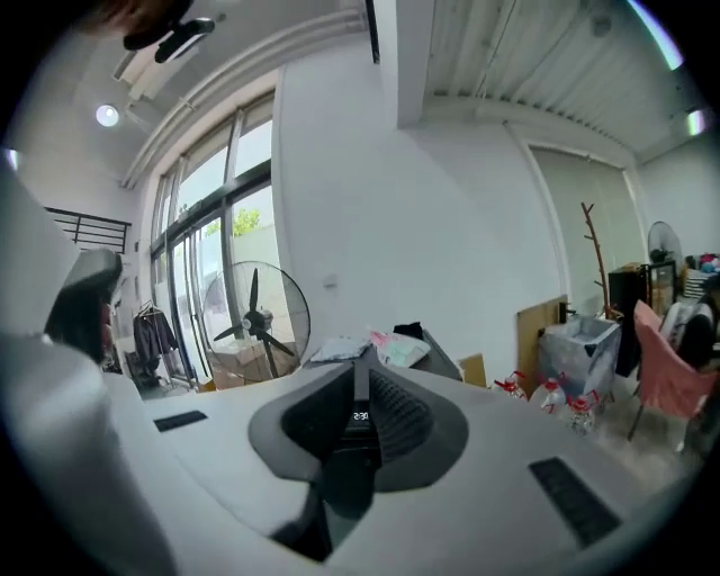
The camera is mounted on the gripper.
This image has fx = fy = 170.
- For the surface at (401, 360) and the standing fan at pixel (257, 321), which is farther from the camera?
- The standing fan at pixel (257, 321)
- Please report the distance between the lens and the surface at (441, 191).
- Roughly 1.30 m
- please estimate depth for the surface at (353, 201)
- Roughly 1.42 m
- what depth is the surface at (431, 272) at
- Roughly 1.34 m
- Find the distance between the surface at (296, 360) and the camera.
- Roughly 1.21 m
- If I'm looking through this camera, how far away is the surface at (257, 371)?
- Roughly 1.41 m
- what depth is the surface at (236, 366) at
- Roughly 1.36 m
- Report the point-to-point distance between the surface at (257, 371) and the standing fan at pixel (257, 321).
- Roughly 0.67 m
